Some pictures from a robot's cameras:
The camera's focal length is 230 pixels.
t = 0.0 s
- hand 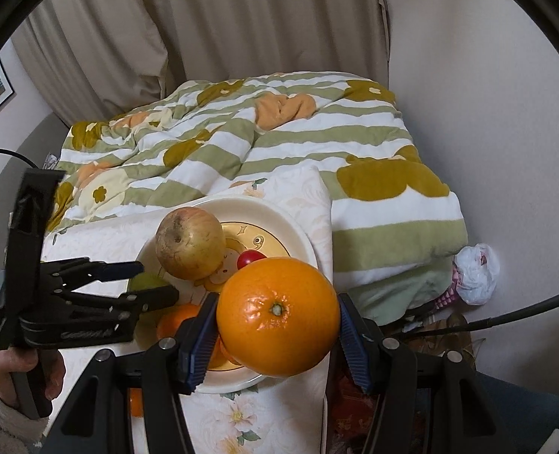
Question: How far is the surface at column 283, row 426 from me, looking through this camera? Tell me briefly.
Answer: It's roughly 14.2 centimeters from the lens.

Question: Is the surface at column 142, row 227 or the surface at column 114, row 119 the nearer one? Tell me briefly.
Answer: the surface at column 142, row 227

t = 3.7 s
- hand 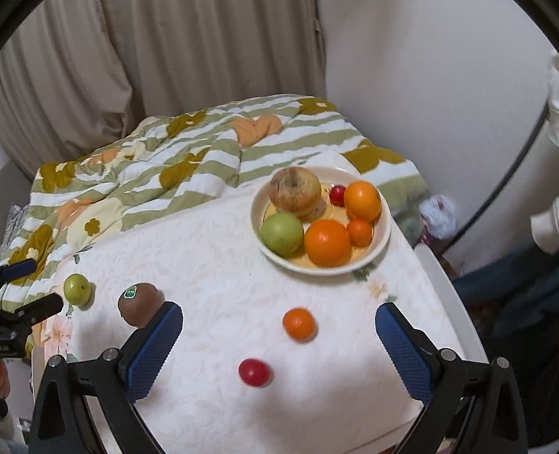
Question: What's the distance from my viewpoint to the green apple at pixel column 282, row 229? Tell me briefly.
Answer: Its depth is about 27.2 centimeters.

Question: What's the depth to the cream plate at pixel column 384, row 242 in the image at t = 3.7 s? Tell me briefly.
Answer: About 26.8 centimeters from the camera.

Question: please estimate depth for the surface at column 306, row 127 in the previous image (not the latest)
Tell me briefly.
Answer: 67.3 centimeters or so.

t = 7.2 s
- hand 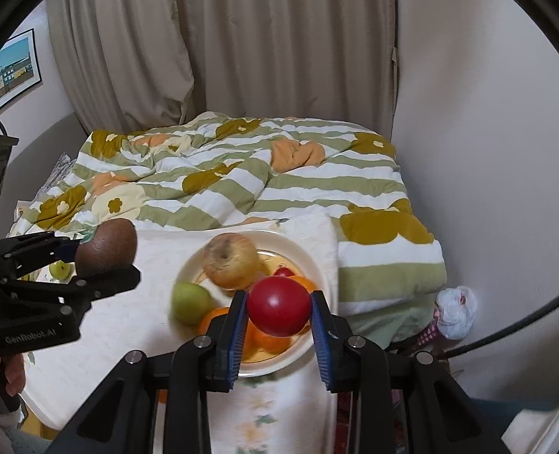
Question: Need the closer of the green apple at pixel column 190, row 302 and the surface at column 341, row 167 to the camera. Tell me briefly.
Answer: Going with the green apple at pixel column 190, row 302.

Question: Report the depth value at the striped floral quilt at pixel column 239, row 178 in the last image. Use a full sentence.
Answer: The striped floral quilt at pixel column 239, row 178 in the last image sits about 70.5 centimeters away.

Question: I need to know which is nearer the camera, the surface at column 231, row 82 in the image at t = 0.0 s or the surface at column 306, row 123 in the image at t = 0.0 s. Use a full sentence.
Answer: The surface at column 306, row 123 in the image at t = 0.0 s is closer.

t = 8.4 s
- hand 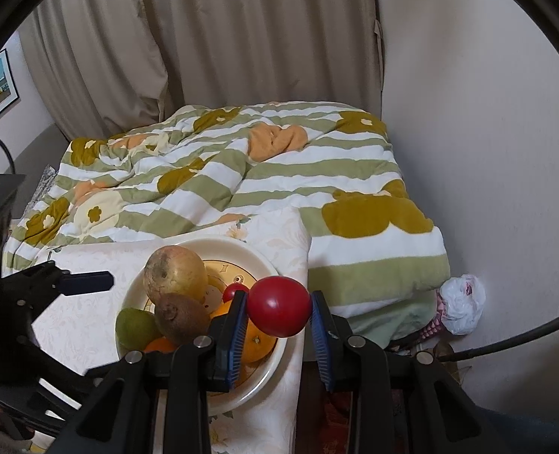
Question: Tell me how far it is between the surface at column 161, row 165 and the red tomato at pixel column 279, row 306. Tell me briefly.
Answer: Around 83.9 centimeters, point to point.

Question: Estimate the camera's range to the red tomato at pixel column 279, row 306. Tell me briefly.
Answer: Close to 9.8 centimeters.

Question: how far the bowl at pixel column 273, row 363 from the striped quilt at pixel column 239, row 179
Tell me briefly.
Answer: Around 59.0 centimeters, point to point.

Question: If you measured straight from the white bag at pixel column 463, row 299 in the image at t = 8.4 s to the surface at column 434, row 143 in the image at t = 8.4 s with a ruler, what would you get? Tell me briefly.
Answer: They're about 49.9 centimeters apart.

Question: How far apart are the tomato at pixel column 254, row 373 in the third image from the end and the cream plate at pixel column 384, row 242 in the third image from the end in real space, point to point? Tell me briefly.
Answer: Looks like 21.3 centimeters.

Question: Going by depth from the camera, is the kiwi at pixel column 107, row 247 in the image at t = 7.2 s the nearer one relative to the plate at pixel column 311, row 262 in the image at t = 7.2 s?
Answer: Yes

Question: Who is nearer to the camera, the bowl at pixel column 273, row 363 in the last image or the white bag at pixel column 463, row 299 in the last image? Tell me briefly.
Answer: Should be the bowl.

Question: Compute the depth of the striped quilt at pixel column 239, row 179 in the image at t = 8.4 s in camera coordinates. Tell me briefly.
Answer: It's 68.5 centimeters away.

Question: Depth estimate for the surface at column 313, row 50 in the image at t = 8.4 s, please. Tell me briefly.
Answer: Around 93.2 centimeters.

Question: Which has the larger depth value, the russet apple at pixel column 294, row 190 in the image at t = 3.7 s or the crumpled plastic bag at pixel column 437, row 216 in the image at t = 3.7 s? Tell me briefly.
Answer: The more distant is the crumpled plastic bag.

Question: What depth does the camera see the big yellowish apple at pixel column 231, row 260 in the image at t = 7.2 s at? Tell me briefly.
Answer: About 25.8 centimeters from the camera.

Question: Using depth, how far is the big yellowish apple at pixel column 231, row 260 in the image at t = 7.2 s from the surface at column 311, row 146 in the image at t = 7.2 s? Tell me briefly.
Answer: 72.0 centimeters

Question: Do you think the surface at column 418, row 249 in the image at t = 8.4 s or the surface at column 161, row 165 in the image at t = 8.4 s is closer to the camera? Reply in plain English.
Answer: Closer: the surface at column 418, row 249 in the image at t = 8.4 s

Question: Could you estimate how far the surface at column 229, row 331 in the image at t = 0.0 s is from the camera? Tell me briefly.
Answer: It's roughly 8.8 centimeters from the lens.

